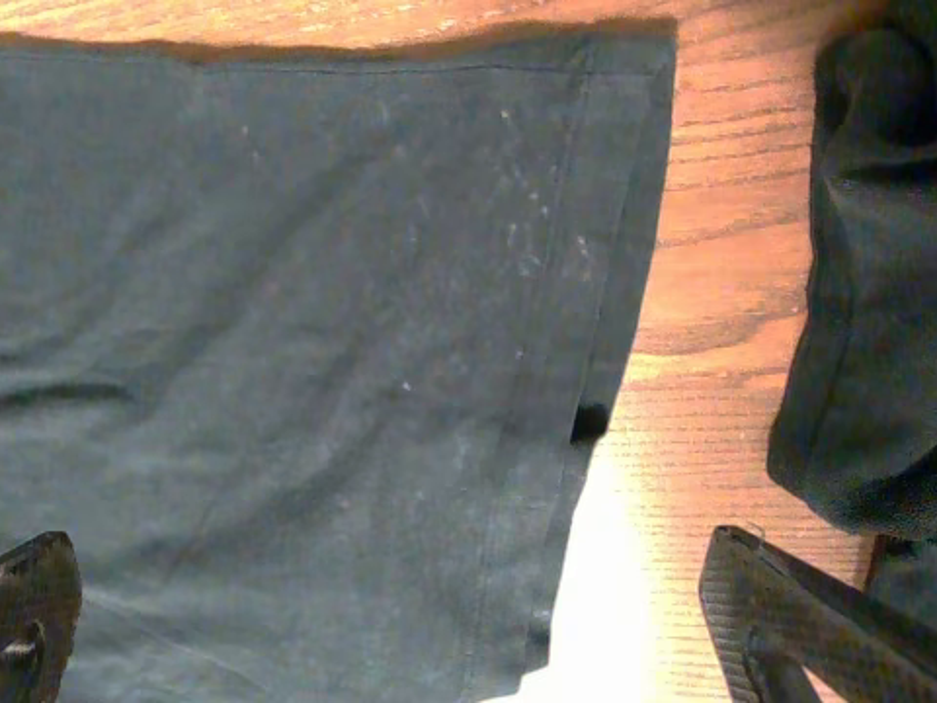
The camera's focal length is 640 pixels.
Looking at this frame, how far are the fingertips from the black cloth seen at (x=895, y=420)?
About 18.1 cm

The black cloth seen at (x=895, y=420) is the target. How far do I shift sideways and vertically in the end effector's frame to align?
15.3 cm right; 2.7 cm down

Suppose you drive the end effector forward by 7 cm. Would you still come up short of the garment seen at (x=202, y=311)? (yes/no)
Yes

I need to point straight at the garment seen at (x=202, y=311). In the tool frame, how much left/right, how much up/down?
7.7 cm left; 2.4 cm down

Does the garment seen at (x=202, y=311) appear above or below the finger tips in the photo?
Above

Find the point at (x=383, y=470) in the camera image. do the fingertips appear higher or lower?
Lower

